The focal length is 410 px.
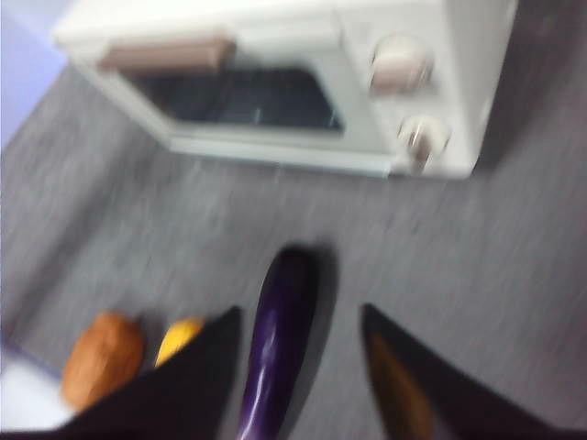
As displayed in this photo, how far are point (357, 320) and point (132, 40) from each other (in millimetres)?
292

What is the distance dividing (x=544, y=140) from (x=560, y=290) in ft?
0.437

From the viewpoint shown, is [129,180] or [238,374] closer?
[238,374]

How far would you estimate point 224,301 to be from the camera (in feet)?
1.350

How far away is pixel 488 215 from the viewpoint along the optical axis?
0.346 m

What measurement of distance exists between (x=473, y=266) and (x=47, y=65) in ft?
2.809

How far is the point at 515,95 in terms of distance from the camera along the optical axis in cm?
38.8

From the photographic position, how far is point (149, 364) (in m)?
0.415

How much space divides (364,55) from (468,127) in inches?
3.55

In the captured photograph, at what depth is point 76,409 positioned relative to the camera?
1.234 feet

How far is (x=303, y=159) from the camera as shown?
42.3 cm

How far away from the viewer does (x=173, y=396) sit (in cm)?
7.4

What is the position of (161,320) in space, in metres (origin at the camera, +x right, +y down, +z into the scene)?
(-0.145, 0.106, 0.433)

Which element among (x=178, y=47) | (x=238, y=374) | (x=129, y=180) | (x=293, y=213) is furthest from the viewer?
(x=129, y=180)

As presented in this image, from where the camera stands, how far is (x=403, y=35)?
236 millimetres

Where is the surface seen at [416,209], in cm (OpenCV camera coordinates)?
(10.5, -0.8, 37.5)

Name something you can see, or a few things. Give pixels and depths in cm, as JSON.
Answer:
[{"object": "eggplant", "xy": [276, 354], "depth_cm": 32.1}]

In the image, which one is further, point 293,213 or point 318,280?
point 293,213
